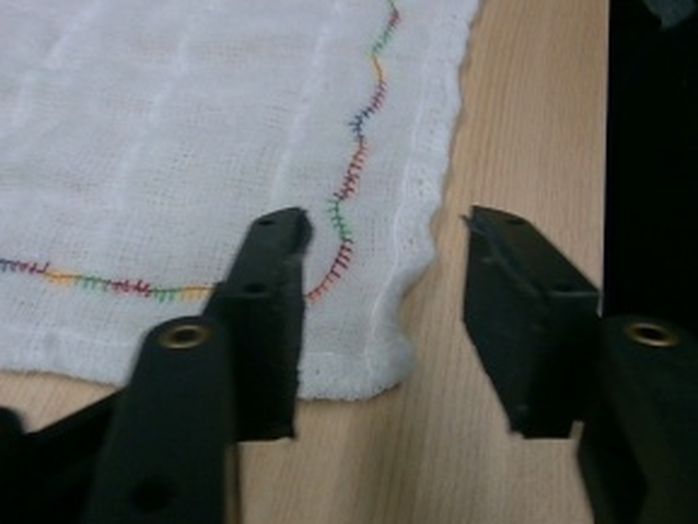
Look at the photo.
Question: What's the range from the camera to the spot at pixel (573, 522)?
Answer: 12.7 cm.

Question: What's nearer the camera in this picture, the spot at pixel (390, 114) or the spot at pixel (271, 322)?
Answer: The spot at pixel (271, 322).

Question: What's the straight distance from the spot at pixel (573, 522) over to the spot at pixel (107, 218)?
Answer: 15.7 cm.

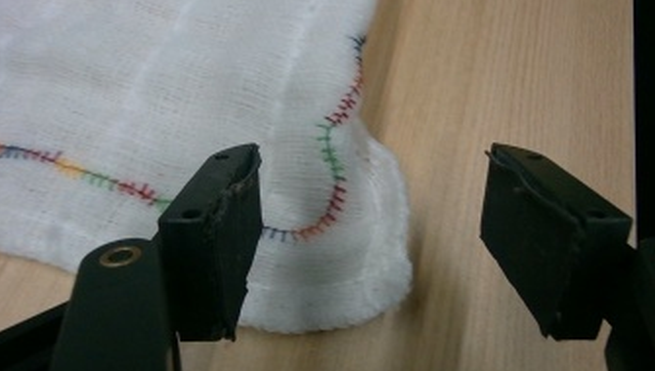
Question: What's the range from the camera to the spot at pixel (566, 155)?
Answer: 13.3 cm.

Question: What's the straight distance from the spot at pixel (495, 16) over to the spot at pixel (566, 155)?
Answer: 6.1 cm.

